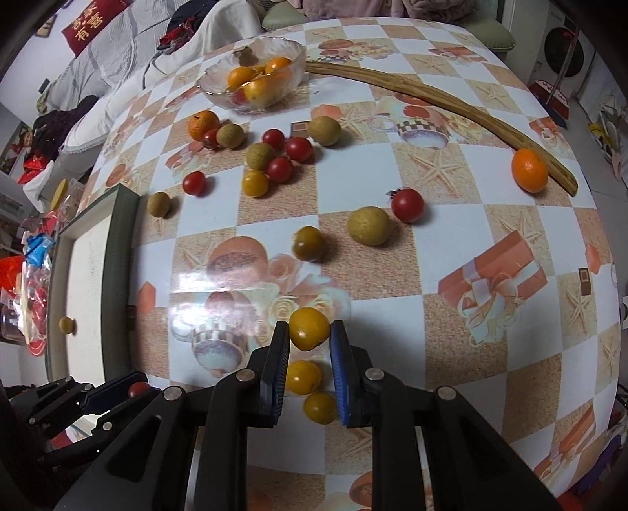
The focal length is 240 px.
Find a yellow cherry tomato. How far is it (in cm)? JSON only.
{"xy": [309, 328], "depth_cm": 11.4}
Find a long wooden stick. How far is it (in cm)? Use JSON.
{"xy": [432, 100], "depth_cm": 17.3}
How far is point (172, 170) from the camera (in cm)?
22.7
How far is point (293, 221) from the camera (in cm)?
17.6
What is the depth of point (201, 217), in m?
0.20
